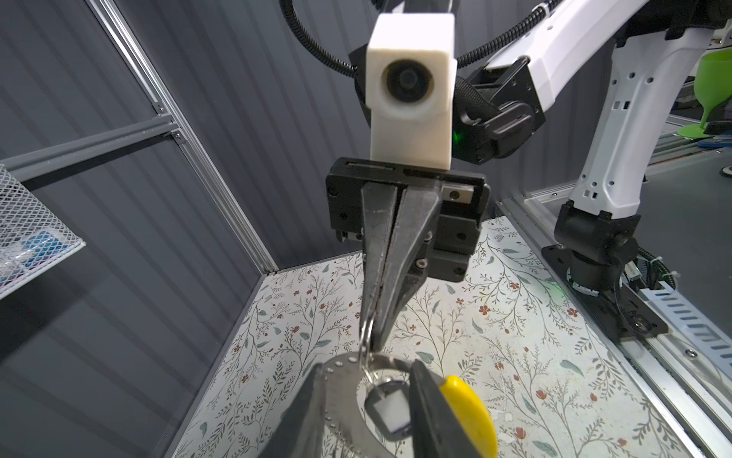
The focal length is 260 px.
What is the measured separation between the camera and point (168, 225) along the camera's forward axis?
57.4 centimetres

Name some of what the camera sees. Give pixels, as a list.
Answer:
- black-rimmed tag (389, 410)

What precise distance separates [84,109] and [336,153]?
479 mm

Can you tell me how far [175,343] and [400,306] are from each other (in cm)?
59.9

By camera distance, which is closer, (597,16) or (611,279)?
(597,16)

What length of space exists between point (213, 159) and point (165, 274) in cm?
30.6

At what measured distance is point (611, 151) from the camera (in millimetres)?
323

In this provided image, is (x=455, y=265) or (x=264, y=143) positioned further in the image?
(x=264, y=143)

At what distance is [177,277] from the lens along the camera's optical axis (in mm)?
569

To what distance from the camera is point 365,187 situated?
0.15m

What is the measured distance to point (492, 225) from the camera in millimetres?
644

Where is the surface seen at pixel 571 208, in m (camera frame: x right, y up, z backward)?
(0.304, 0.028, -0.380)

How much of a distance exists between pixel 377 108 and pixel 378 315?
0.282 ft

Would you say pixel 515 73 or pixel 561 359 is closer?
pixel 515 73

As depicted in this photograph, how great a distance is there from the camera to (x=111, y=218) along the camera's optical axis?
47.1 centimetres

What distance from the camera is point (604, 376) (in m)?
0.34

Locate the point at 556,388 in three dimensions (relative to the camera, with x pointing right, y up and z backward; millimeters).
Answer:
(255, -200, -343)

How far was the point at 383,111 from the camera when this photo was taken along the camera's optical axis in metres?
0.12
